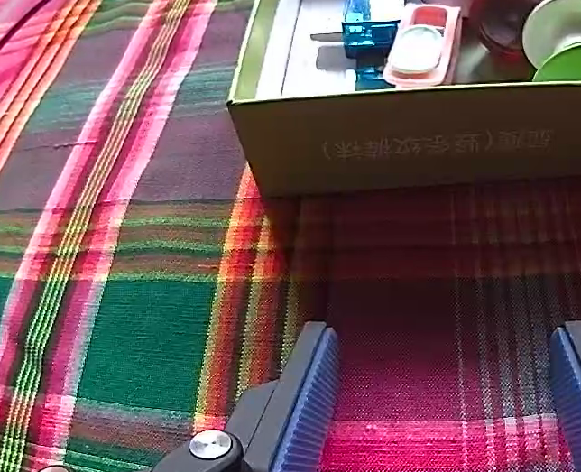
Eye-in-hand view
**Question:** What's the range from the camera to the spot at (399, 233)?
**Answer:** about 14.7 cm

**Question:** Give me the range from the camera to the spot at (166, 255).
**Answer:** about 16.1 cm

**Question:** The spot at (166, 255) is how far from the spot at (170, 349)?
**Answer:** about 3.0 cm

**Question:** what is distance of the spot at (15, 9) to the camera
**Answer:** about 30.3 cm

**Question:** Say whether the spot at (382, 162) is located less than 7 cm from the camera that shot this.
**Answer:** no

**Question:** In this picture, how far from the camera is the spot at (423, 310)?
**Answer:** about 13.2 cm

